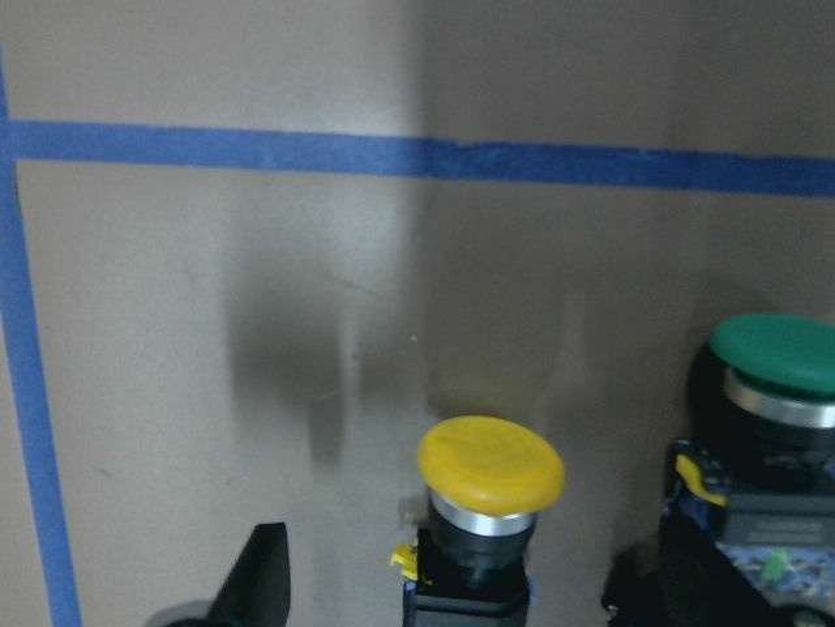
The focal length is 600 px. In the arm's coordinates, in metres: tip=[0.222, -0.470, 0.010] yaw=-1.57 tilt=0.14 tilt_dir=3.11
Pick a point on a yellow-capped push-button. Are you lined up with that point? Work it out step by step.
Yellow-capped push-button: at (491, 466)
Where the gripper would land: (468, 533)
Offset right in the picture ≈ 0.006 m
Offset up in the picture ≈ 0.020 m
Picture right, in the arm's axes = (cos(yaw), sin(yaw)) = (cos(-1.57), sin(-1.57)) = (0.001, -1.000)
Picture up, in the arm's axes = (-sin(yaw), cos(yaw)) = (1.000, 0.001)
Move = offset right × picture right + offset up × picture up = 0.006 × (0.001, -1.000) + 0.020 × (1.000, 0.001) = (0.020, -0.006) m
Target = tip + move = (0.222, -0.470) + (0.020, -0.006) = (0.242, -0.476) m
Distance to move = √(0.020² + (-0.006)²) = 0.021 m
Lined up (within 0.02 m)? 0.021 ≥ 0.02, so no
